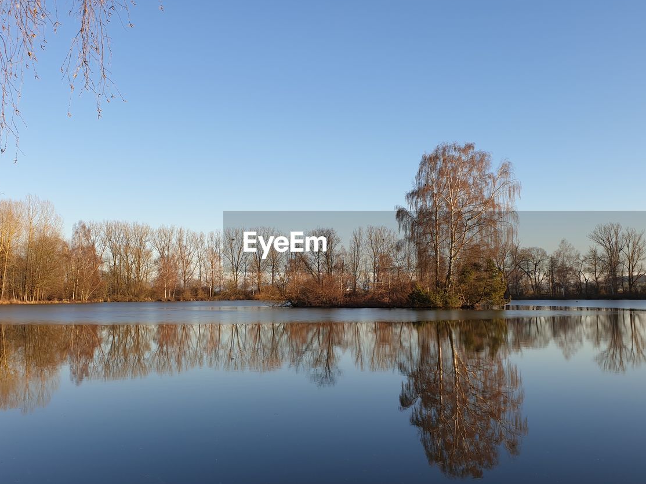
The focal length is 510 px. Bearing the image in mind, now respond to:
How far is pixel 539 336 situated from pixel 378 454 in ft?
43.5

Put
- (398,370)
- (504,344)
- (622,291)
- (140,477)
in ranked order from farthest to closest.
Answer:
1. (622,291)
2. (504,344)
3. (398,370)
4. (140,477)

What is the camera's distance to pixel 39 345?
14.3 meters

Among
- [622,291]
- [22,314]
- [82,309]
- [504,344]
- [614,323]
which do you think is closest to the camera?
[504,344]

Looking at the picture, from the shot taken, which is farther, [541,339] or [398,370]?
[541,339]

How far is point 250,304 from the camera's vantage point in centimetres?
4796

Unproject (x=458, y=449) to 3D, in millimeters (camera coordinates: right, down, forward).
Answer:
(1393, 2137, 5166)

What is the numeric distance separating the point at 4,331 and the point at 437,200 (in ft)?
75.9

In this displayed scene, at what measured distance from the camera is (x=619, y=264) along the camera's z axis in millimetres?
63884

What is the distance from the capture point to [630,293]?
5994 centimetres

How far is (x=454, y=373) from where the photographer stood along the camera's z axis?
9.29 metres

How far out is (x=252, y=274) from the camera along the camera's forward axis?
6504cm

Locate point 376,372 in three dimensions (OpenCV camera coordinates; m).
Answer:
(1.04, 2.56, 9.88)

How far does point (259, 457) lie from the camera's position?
16.6 ft

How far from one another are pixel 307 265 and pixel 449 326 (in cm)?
3042

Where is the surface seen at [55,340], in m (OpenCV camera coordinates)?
(-8.12, 3.00, 15.55)

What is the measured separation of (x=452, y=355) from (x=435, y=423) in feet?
18.5

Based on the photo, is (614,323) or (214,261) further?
(214,261)

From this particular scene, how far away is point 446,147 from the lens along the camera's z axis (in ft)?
103

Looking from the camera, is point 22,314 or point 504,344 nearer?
point 504,344

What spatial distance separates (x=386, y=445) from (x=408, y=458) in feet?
1.60

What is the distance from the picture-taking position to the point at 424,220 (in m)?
31.3

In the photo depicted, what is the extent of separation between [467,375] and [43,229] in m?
50.5
